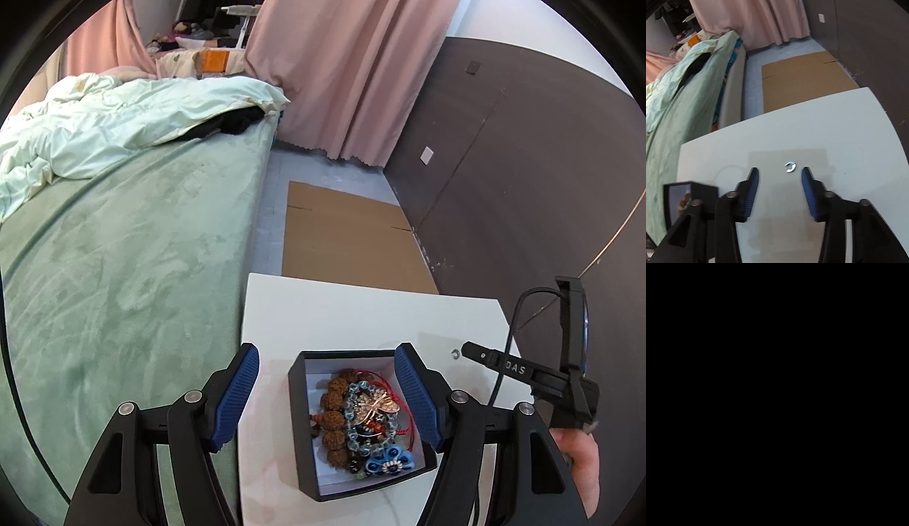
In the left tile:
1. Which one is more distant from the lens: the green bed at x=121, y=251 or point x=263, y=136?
Point x=263, y=136
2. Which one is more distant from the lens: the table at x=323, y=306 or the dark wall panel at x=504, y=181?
The dark wall panel
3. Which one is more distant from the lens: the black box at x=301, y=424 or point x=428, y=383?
The black box at x=301, y=424
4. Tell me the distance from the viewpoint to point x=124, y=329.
Around 19.3 centimetres
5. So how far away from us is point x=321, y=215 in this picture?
Around 115.8 centimetres
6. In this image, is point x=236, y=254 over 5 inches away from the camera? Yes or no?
Yes
